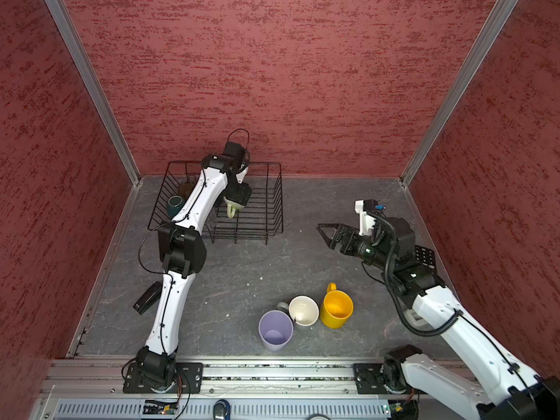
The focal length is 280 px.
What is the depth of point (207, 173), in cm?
71.1
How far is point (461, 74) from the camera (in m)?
0.910
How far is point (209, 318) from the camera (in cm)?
85.9
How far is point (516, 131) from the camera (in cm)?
75.1
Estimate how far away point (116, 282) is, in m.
0.930
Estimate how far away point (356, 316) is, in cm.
86.7
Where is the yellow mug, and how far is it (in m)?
(336, 307), 0.864 m
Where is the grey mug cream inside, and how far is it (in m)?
(305, 309), 0.859 m
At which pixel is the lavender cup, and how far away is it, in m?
(275, 329), 0.831 m
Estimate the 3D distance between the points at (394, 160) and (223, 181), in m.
0.843
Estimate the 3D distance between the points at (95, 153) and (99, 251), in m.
0.342
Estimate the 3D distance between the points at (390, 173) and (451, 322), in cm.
91.6
